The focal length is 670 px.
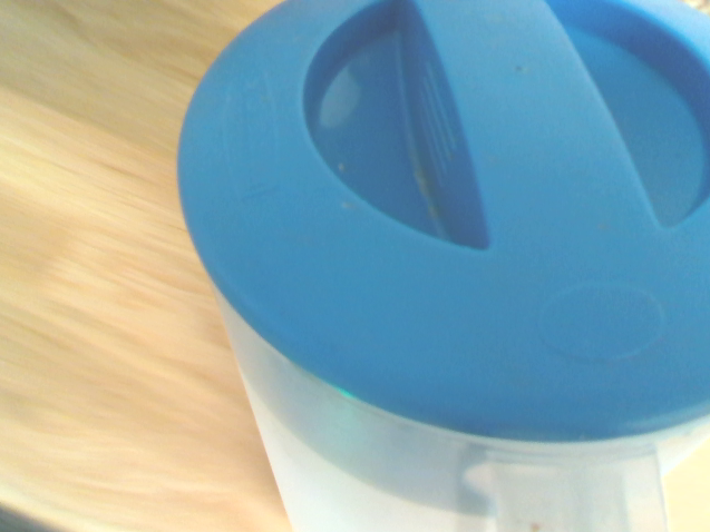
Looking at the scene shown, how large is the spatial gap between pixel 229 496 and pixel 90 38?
29.1 centimetres

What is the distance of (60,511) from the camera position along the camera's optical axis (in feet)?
1.158

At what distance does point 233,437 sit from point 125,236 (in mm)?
132

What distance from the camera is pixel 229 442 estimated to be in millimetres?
373

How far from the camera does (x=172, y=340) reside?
383 mm

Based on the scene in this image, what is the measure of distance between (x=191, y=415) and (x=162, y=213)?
12.0cm

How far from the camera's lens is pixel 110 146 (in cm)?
41.0

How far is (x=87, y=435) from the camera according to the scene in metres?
0.363

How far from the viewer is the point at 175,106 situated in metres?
0.425

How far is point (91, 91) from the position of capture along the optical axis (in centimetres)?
41.8

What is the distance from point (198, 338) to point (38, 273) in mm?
96

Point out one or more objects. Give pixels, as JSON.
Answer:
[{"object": "blue lid", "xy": [465, 210]}]

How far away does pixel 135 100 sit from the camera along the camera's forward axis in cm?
42.1

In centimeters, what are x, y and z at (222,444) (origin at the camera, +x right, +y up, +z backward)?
(-7.2, -9.8, -37.2)

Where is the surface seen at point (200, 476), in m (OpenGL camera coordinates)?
(-0.083, -0.113, -0.367)
